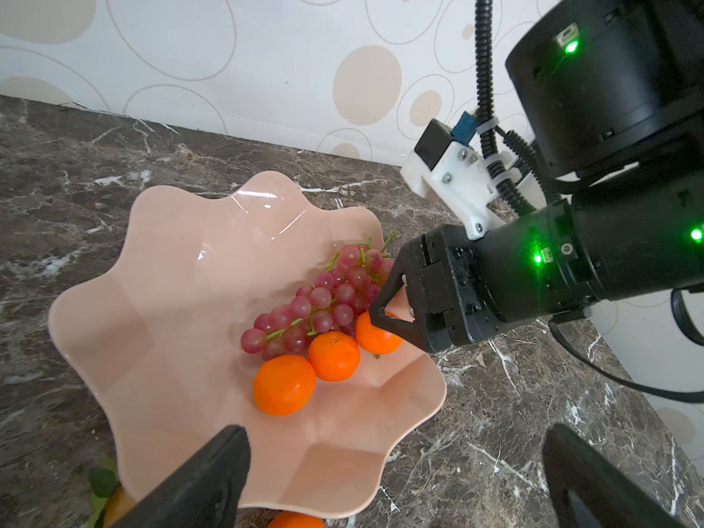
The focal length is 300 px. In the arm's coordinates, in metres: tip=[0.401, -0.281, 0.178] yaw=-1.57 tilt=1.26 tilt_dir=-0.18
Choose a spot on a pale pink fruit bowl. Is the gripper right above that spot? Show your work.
Pale pink fruit bowl: pixel (146, 328)
Going straight down, the gripper lands at: (295, 502)
Offset right in the image ≈ -0.108 m
Offset up in the image ≈ 0.084 m
Image right, in the arm's axes = (cos(yaw), sin(yaw)) = (cos(-1.57), sin(-1.57)) = (0.001, -1.000)
Image up, in the arm's axes = (-sin(yaw), cos(yaw)) = (1.000, 0.001)
Move = offset right * image right + offset up * image up = -0.108 * (0.001, -1.000) + 0.084 * (1.000, 0.001) = (0.084, 0.108) m
Target = tip + move = (0.401, -0.281) + (0.084, 0.108) = (0.485, -0.173) m
Distance to move = sqrt(0.084^2 + 0.108^2) = 0.137 m
Lined up (within 0.02 m)? 0.137 >= 0.02, so no
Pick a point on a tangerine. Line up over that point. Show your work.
Tangerine: pixel (285, 380)
Going straight down, the gripper lands at: (295, 502)
Offset right in the image ≈ -0.016 m
Offset up in the image ≈ 0.067 m
Image right, in the arm's axes = (cos(yaw), sin(yaw)) = (cos(-1.57), sin(-1.57)) = (0.001, -1.000)
Image up, in the arm's axes = (-sin(yaw), cos(yaw)) = (1.000, 0.001)
Move = offset right * image right + offset up * image up = -0.016 * (0.001, -1.000) + 0.067 * (1.000, 0.001) = (0.067, 0.016) m
Target = tip + move = (0.401, -0.281) + (0.067, 0.016) = (0.468, -0.265) m
Distance to move = sqrt(0.067^2 + 0.016^2) = 0.069 m
Lined up already (within 0.02 m)? 0.069 >= 0.02, so no
